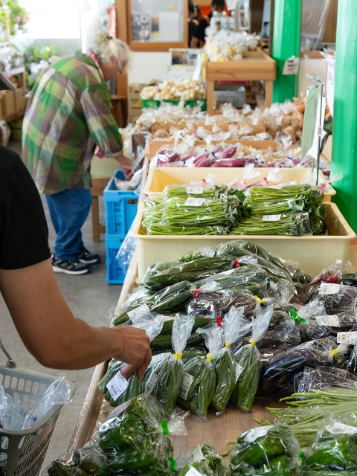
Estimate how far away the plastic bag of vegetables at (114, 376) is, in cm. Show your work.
Endpoints: (151, 312), (111, 406)
Real size ≈ 25.4 cm
Size in pixels = sqrt((151 - 111)^2 + (406 - 312)^2) = 102 px
Focal length ≈ 620 px
Distance from the camera = focal length * real size / size in pixels = 620 * 25.4 / 102 = 154.4 cm
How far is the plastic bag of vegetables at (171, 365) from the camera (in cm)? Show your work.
Endpoints: (194, 316), (163, 408)
Real size ≈ 24.5 cm
Size in pixels = sqrt((194 - 163)^2 + (408 - 316)^2) = 97 px
Distance from the camera = focal length * real size / size in pixels = 620 * 24.5 / 97 = 156.6 cm
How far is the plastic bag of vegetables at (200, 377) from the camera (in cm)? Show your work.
Endpoints: (212, 324), (196, 414)
Real size ≈ 23.1 cm
Size in pixels = sqrt((212 - 196)^2 + (414 - 324)^2) = 91 px
Distance from the camera = focal length * real size / size in pixels = 620 * 23.1 / 91 = 157.4 cm
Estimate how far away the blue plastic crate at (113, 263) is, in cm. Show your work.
Endpoints: (113, 235), (116, 284)
Real size ≈ 37.2 cm
Size in pixels = sqrt((116 - 113)^2 + (284 - 235)^2) = 49 px
Distance from the camera = focal length * real size / size in pixels = 620 * 37.2 / 49 = 470.7 cm
